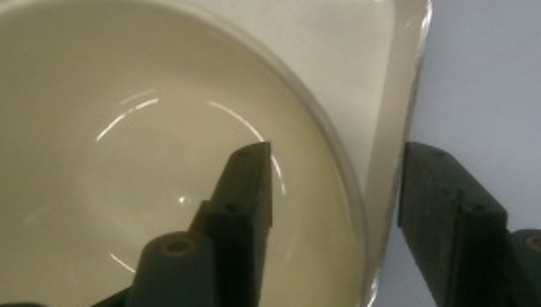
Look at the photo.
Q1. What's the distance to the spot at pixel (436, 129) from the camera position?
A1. about 148 millimeters

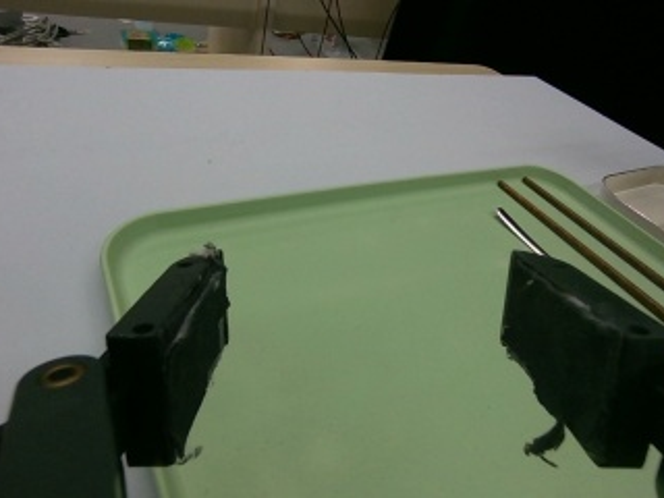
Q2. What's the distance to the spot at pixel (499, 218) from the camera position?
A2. about 339 millimeters

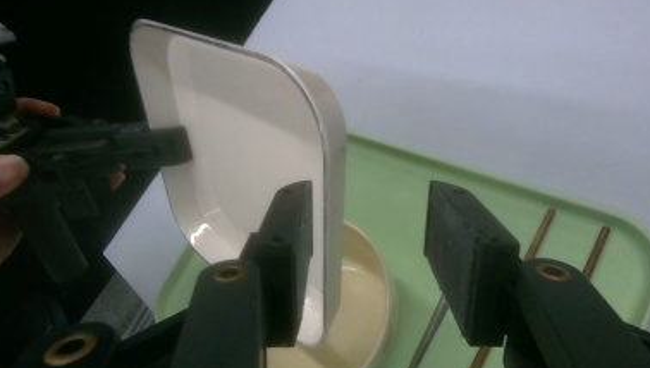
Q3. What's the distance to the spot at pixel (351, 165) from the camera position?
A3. about 370 millimeters

